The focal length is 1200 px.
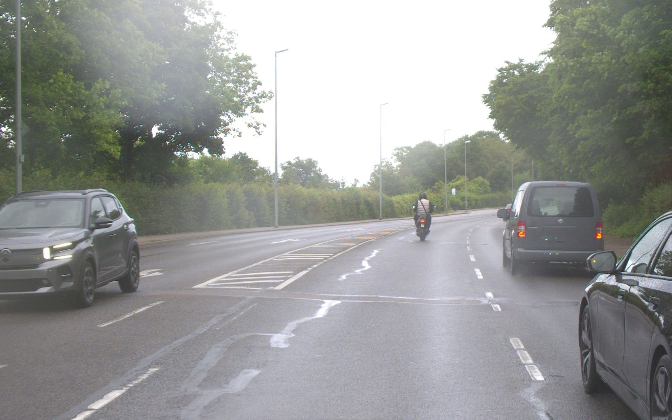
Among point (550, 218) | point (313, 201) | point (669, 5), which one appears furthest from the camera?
point (313, 201)

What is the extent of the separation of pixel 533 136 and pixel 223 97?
2562cm

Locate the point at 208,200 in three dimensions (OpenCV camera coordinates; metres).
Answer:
(-5.95, -0.25, 57.11)

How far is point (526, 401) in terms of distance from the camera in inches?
360

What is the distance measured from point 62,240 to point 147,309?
148cm

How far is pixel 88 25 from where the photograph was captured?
4433cm

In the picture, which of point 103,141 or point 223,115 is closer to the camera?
point 103,141

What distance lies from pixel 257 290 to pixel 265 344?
647 cm

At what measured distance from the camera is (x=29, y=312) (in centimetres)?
1551

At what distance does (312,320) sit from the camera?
48.0 ft

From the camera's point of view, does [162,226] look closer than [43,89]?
No

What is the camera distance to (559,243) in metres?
22.0

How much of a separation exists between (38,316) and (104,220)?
1.51 meters

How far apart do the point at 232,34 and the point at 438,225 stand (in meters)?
19.4

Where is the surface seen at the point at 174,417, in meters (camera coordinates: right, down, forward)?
(-1.08, 1.43, 8.16)

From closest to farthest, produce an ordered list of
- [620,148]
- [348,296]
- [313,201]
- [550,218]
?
[348,296]
[550,218]
[620,148]
[313,201]

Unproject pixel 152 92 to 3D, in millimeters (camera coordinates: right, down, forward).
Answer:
(-7147, -4423, 47187)

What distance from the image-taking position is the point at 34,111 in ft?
119

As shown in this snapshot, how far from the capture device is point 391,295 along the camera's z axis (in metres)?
18.1

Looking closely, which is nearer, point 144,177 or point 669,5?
point 669,5

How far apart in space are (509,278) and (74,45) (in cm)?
1916

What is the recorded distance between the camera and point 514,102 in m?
68.0

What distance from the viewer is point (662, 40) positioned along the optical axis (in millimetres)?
36142
